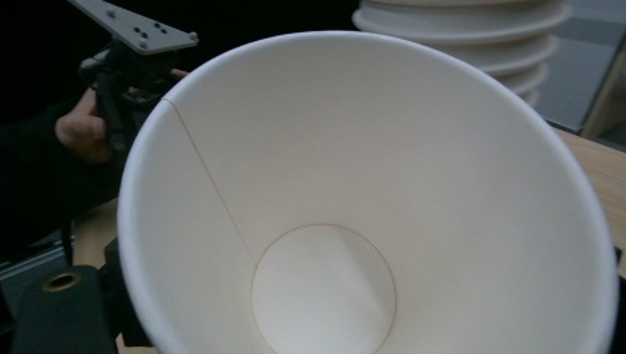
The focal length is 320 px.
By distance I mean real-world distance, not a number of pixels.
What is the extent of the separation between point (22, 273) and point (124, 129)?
1.211m

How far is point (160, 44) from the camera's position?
0.873ft

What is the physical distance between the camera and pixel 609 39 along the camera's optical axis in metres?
1.119

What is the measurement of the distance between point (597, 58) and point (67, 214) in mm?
1613

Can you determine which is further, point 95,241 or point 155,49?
point 95,241

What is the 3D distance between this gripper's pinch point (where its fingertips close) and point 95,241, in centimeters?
35.3

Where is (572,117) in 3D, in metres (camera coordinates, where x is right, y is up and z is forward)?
(1.051, 0.241, 1.289)

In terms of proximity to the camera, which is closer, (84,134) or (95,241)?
(84,134)

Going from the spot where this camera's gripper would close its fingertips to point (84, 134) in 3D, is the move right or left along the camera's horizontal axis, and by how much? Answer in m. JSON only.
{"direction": "left", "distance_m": 0.220}

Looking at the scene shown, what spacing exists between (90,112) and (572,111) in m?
1.606

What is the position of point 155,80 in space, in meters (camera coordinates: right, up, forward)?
(-0.139, 0.086, 0.283)

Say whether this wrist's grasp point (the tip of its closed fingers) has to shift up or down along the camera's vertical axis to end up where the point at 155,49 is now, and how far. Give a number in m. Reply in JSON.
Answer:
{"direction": "up", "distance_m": 0.111}

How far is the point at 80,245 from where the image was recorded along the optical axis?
348 millimetres

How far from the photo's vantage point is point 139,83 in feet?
0.898

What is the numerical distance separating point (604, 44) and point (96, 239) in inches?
62.49

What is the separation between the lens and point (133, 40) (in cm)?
25.3

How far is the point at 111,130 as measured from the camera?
0.847 ft

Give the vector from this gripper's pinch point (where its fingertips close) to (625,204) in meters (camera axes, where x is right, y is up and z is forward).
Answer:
(0.310, -0.022, 0.213)

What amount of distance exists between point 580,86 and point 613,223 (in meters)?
1.253

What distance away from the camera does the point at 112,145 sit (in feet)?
0.837

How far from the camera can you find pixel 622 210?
31.9 centimetres

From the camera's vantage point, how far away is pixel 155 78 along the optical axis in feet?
0.927

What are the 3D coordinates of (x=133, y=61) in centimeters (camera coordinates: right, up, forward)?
(-14.7, 9.5, 26.2)

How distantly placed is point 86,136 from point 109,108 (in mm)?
58
